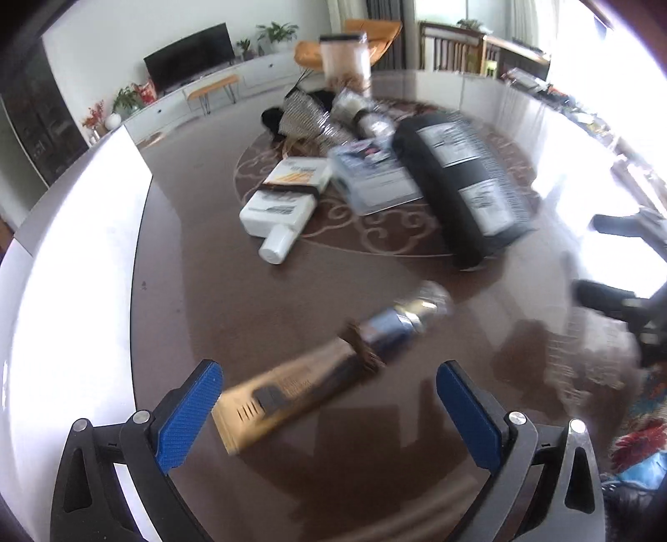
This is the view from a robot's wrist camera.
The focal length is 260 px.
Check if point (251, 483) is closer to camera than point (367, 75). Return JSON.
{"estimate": true}
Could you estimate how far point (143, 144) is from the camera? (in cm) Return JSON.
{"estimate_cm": 178.1}
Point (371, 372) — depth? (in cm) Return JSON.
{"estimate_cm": 13.7}
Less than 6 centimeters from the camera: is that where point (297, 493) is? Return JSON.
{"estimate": false}
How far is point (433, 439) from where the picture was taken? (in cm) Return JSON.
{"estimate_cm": 11.3}
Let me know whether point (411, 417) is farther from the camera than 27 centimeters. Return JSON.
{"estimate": false}
